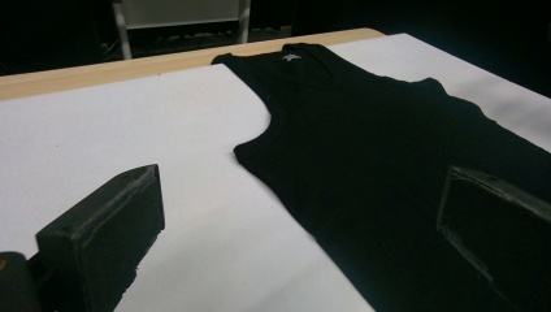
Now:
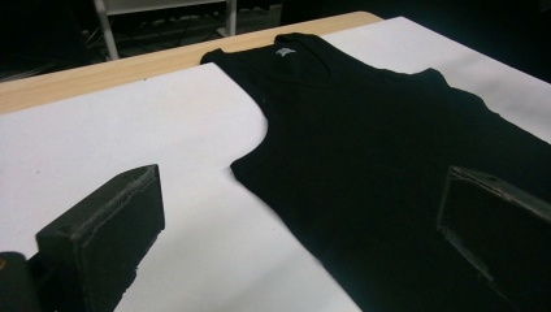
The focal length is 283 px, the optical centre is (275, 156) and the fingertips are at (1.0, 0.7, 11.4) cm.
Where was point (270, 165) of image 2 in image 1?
[271, 152]
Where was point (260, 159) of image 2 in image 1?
[262, 146]
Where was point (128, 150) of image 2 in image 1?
[139, 132]
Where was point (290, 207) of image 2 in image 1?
[288, 189]
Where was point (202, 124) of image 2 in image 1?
[209, 114]
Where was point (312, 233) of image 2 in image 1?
[309, 213]
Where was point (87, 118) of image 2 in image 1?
[103, 104]
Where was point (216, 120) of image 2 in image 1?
[223, 111]
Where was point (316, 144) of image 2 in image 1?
[316, 137]
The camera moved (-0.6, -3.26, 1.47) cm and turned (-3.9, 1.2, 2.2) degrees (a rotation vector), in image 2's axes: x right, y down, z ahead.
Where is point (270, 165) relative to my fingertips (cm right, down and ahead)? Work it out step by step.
Same point in image 1: (271, 152)
Lens distortion: small
Corrected for the turn = (271, 152) rotated by (3.9, -1.2, -2.2) degrees = (265, 133)
Disparity in y = 133 - 165 = -32 px
Pixels from centre = 133 - 156 = -23 px
Depth = (focal length · move down - pixels from centre · move ahead) / disparity = (283 · (-3.26) - (-23) · 1.47) / (-32) = (-922.58 - (-33.81)) / (-32) = -888.77 / (-32) = 27.8 cm
Right of the camera = (x - centre x) · depth / focal length = (270 - 275) · 27.8 / 283 = -0.5 cm
Down from the camera = (y - centre y) · depth / focal length = (165 - 156) · 27.8 / 283 = 0.9 cm
From the fingertips = (right, down, depth) - fingertips = (-0.5, 0.9, 27.8) - (1.0, 0.7, 11.4) = (-1.5, 0.2, 16.4) cm
If I closed now, would that point be between the fingertips? no
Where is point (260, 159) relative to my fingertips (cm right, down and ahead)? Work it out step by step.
Same point in image 1: (262, 146)
Lens distortion: small
Corrected for the turn = (262, 146) rotated by (3.9, -1.2, -2.2) degrees = (255, 127)
Disparity in y = 127 - 159 = -32 px
Pixels from centre = 127 - 156 = -29 px
Depth = (focal length · move down - pixels from centre · move ahead) / disparity = (283 · (-3.26) - (-29) · 1.47) / (-32) = (-922.58 - (-42.63)) / (-32) = -879.95 / (-32) = 27.5 cm
Right of the camera = (x - centre x) · depth / focal length = (260 - 275) · 27.5 / 283 = -1.5 cm
Down from the camera = (y - centre y) · depth / focal length = (159 - 156) · 27.5 / 283 = 0.3 cm
From the fingertips = (right, down, depth) - fingertips = (-1.5, 0.3, 27.5) - (1.0, 0.7, 11.4) = (-2.5, -0.4, 16.1) cm
If I closed now, would that point be between the fingertips? no
